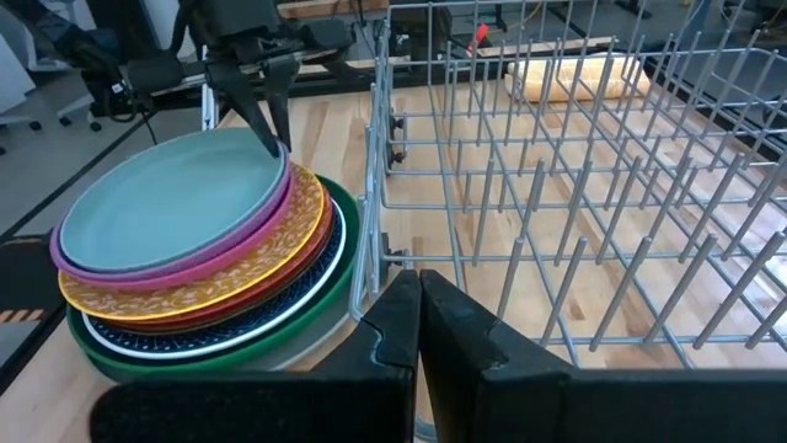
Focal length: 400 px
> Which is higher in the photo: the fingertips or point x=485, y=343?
The fingertips.
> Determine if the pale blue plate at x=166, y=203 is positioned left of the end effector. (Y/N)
Y.
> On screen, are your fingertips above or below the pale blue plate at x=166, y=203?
Below.
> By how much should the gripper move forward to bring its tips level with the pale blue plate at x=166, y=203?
0.246 m.
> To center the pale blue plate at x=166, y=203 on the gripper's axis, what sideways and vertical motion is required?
0.214 m to the left, 0.060 m down.
